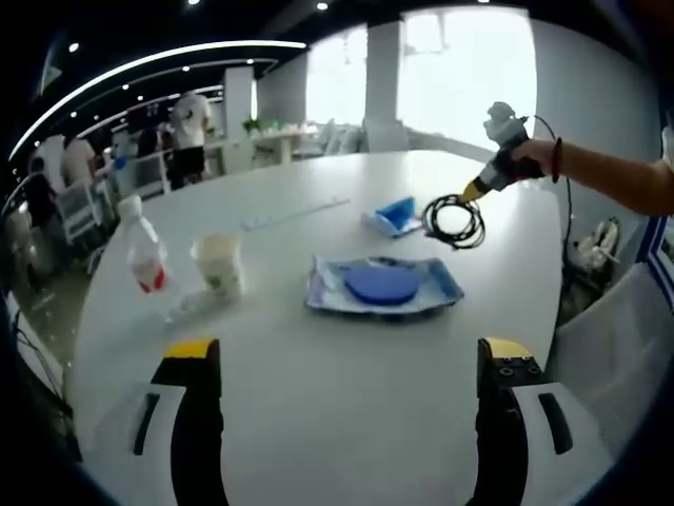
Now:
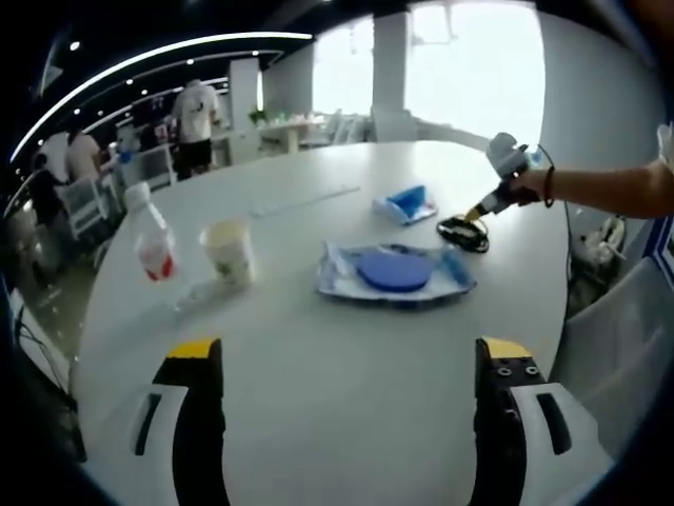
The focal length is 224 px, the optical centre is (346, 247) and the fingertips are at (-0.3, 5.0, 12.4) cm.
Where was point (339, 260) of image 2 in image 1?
[327, 274]
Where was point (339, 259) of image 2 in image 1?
[327, 273]
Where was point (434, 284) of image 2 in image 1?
[422, 296]
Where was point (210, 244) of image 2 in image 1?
[201, 257]
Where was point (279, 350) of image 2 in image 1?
[269, 361]
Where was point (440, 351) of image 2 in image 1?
[428, 363]
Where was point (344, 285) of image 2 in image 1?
[332, 298]
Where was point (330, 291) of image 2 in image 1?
[318, 305]
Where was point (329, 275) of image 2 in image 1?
[317, 289]
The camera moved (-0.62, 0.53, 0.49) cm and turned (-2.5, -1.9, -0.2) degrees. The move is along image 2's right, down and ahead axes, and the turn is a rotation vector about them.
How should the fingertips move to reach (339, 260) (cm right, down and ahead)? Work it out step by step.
Same point in image 1: (327, 274)
Lens distortion: small
Without the rotation = (327, 274) rotated by (2.5, 1.9, 0.2) degrees = (334, 264)
Shift in x = 334 - 339 = -5 px, too small to triangulate
Depth by eye: about 31.8 cm
Right of the camera = (x - centre x) * depth / focal length = (339 - 346) * 31.8 / 224 = -1.0 cm
Down from the camera = (y - centre y) * depth / focal length = (260 - 247) * 31.8 / 224 = 1.8 cm
From the fingertips = (right, down, depth) - fingertips = (-1.0, 1.8, 31.8) - (-0.3, 5.0, 12.4) = (-0.7, -3.2, 19.4) cm
Would closing now pinch that exact spot? no
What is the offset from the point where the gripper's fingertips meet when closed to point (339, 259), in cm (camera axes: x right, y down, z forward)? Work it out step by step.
Same point in image 1: (327, 273)
Lens distortion: small
Without the rotation = (327, 273) rotated by (2.5, 1.9, 0.2) degrees = (334, 263)
Shift in x = 334 - 339 = -5 px, too small to triangulate
Depth by eye: about 32.0 cm
Right of the camera = (x - centre x) * depth / focal length = (339 - 346) * 32.0 / 224 = -1.0 cm
Down from the camera = (y - centre y) * depth / focal length = (259 - 247) * 32.0 / 224 = 1.7 cm
From the fingertips = (right, down, depth) - fingertips = (-1.0, 1.7, 32.0) - (-0.3, 5.0, 12.4) = (-0.7, -3.3, 19.6) cm
Would closing now pinch that exact spot? no
